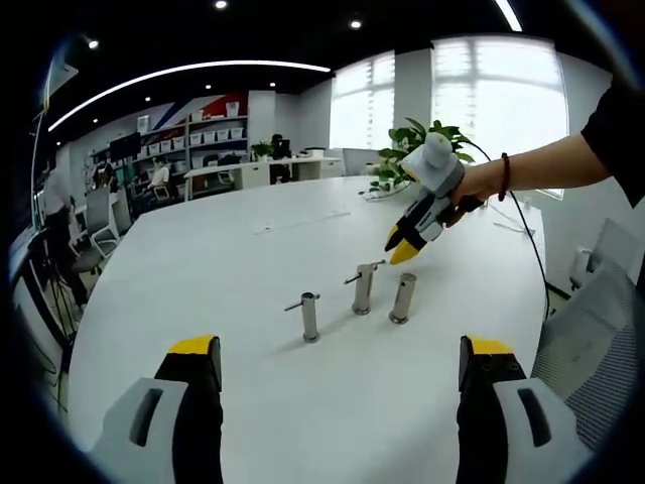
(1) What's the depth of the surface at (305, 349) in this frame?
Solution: 0.213 m
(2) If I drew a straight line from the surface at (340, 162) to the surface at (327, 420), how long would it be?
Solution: 3.575 m
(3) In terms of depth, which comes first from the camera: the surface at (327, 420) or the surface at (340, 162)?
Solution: The surface at (327, 420)
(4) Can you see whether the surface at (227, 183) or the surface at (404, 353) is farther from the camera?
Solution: The surface at (227, 183)
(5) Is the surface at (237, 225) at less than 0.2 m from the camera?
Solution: No
